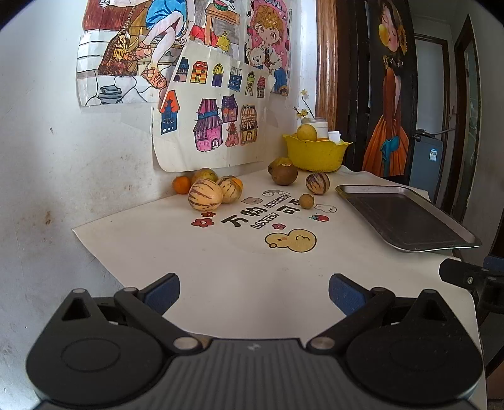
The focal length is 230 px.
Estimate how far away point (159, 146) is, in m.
0.366
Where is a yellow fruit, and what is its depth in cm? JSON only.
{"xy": [307, 131], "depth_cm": 58.7}
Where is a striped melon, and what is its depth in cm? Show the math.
Pixel: (205, 194)
Edges: (188, 195), (222, 195)
Size in the image = 222 - 188 = 34 px
Real size ≈ 5.1 cm
Distance from the camera = focal length × real size / size in the image = 230 × 5.1 / 34 = 34.5 cm
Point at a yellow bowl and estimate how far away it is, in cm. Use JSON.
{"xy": [308, 155], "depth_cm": 62.7}
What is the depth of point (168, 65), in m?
0.323
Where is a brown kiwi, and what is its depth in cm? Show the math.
Pixel: (284, 174)
Edges: (271, 174), (297, 174)
Size in the image = 297 - 271 = 26 px
Real size ≈ 5.9 cm
Distance from the camera = focal length × real size / size in the image = 230 × 5.9 / 26 = 52.2 cm
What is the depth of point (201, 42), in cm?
36.1
